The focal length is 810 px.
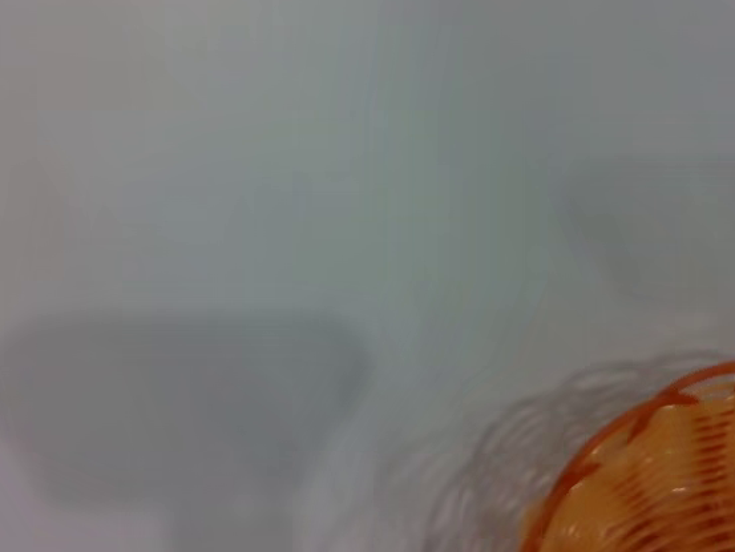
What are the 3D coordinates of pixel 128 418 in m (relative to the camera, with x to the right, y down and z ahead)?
(-0.066, 0.039, 0.226)

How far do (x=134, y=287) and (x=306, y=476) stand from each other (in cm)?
7.5

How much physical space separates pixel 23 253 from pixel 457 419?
13.6 cm

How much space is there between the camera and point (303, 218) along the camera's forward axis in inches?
10.14

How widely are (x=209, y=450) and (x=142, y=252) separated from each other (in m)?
0.063

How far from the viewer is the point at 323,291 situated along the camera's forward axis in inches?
9.83

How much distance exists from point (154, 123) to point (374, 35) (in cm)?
8.5

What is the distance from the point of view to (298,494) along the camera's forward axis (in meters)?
0.226

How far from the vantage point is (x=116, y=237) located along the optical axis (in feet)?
0.803

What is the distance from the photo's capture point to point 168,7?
10.98 inches

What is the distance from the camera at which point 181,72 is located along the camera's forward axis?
270 mm

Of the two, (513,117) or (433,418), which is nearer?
(433,418)

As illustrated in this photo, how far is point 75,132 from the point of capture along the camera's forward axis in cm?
25.5

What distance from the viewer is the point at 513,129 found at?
11.19 inches

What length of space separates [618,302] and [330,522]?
0.117m

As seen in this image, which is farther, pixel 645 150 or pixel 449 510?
pixel 645 150

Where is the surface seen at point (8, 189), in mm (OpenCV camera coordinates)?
(-107, -26, 244)

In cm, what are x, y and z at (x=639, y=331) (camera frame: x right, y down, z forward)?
(8.8, 1.8, 26.3)

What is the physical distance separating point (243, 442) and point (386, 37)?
151 millimetres

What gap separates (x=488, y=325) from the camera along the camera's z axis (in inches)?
10.03

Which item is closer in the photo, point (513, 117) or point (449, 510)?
point (449, 510)
